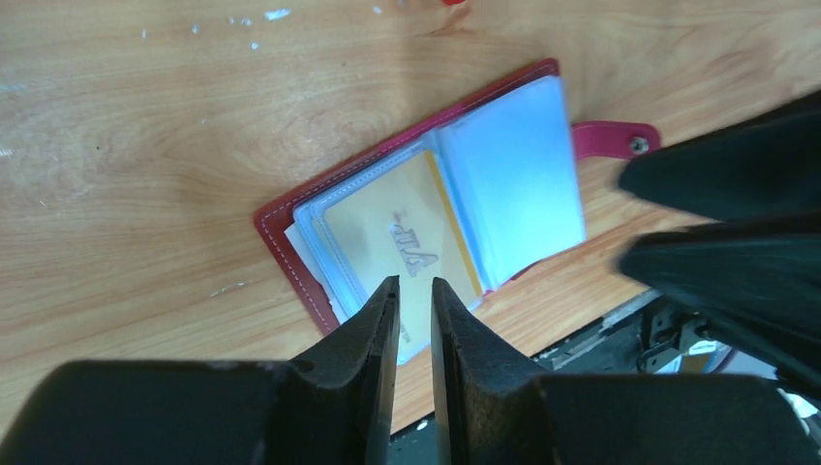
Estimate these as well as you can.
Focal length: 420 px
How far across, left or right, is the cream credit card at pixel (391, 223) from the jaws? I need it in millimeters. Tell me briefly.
10 millimeters to the left, approximately.
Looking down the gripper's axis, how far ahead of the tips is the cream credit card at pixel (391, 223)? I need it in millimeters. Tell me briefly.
37 millimeters.
